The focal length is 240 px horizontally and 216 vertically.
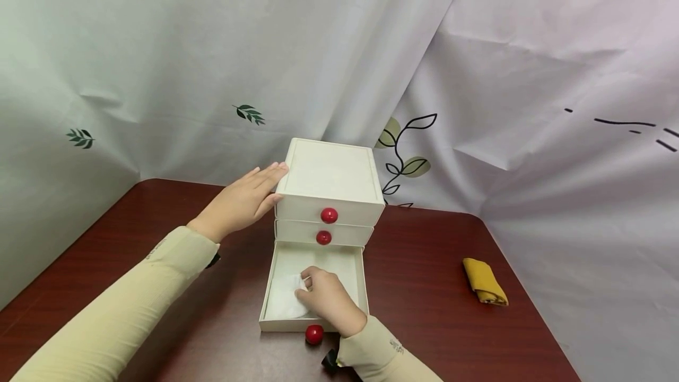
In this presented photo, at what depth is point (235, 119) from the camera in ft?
1.68

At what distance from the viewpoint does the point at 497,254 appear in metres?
0.66

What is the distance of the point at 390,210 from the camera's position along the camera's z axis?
74.6cm

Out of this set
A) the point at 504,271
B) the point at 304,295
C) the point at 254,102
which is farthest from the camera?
the point at 504,271

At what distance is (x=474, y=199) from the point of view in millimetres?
722

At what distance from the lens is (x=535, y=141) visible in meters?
0.51

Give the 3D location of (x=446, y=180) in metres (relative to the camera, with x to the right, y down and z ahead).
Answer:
(0.288, -0.035, 0.691)

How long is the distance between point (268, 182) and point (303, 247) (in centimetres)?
23.8

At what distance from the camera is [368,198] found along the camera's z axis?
1.417ft

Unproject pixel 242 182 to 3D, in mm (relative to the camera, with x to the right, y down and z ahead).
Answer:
(-172, -18, 413)

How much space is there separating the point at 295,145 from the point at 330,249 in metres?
0.28

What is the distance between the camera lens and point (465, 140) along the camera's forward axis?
1.922 feet

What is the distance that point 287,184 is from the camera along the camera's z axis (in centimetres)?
41.9

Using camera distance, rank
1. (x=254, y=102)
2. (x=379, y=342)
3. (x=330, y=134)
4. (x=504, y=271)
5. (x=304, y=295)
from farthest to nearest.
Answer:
(x=504, y=271) > (x=330, y=134) > (x=254, y=102) > (x=304, y=295) > (x=379, y=342)

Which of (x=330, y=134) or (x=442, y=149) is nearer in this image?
(x=330, y=134)

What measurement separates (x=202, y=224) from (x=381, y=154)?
43.6cm

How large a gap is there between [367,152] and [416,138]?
0.15m

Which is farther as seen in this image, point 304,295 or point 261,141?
point 261,141

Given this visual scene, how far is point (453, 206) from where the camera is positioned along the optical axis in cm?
75.6

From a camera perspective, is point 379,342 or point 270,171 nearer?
point 379,342

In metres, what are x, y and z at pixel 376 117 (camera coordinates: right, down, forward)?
(0.070, -0.181, 0.538)

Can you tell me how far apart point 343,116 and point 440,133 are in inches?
9.54

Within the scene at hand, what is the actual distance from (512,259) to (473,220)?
0.550 ft
